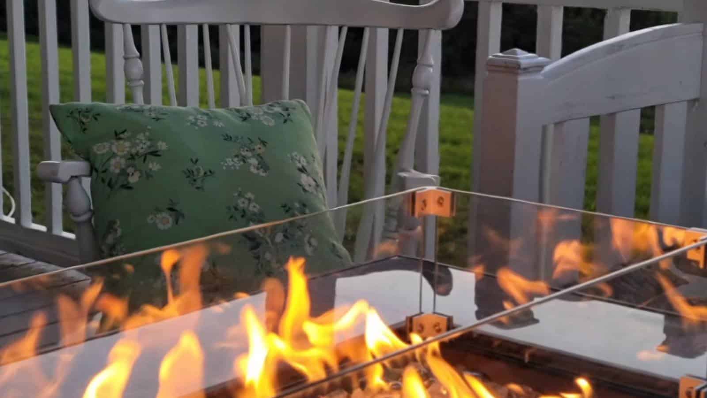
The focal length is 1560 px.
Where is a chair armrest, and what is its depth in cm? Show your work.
Location: (63, 170)
Opposite edges: (37, 173), (90, 168)
Size in pixels = sqrt((90 - 37)**2 + (173 - 168)**2) = 53 px
True size ~ 9.2 cm
Depth = focal length * true size / size in pixels = 1560 * 9.2 / 53 = 270.8 cm
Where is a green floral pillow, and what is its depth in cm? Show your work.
Location: (205, 179)
Opposite edges: (58, 128), (326, 207)
Size in pixels = sqrt((326 - 58)**2 + (207 - 128)**2) = 279 px
True size ~ 48.3 cm
Depth = focal length * true size / size in pixels = 1560 * 48.3 / 279 = 270.1 cm
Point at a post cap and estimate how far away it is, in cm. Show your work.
Location: (517, 61)
Opposite edges: (486, 61), (551, 62)
Size in pixels = sqrt((551 - 486)**2 + (62 - 61)**2) = 65 px
True size ~ 10.1 cm
Depth = focal length * true size / size in pixels = 1560 * 10.1 / 65 = 242.4 cm
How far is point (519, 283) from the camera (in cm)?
203.8
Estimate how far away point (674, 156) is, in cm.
286.9
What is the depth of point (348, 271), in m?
2.152
